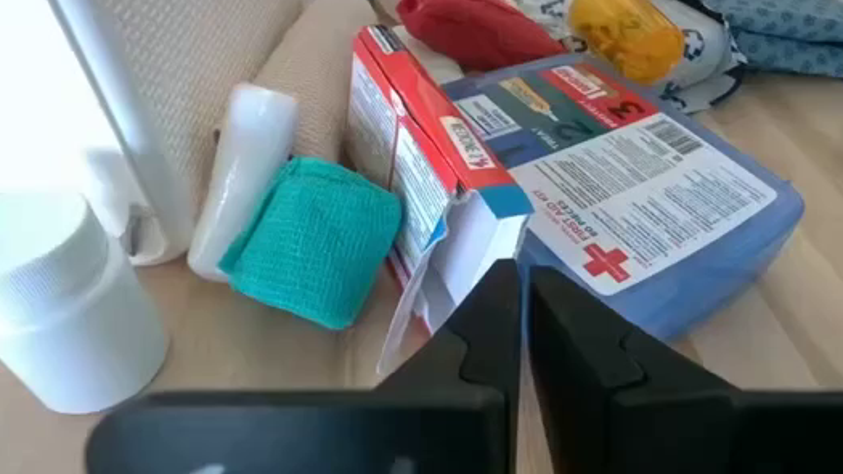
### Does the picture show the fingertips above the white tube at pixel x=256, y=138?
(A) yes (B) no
B

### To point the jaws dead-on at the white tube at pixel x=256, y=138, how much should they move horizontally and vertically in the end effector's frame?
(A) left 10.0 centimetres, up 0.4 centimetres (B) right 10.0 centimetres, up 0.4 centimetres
A

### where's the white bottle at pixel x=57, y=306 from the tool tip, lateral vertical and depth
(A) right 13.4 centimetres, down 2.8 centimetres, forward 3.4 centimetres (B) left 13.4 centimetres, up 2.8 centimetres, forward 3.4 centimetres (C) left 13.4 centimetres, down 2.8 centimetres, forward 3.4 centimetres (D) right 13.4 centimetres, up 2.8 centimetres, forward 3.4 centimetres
C

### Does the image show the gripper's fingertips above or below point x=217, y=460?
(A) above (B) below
A

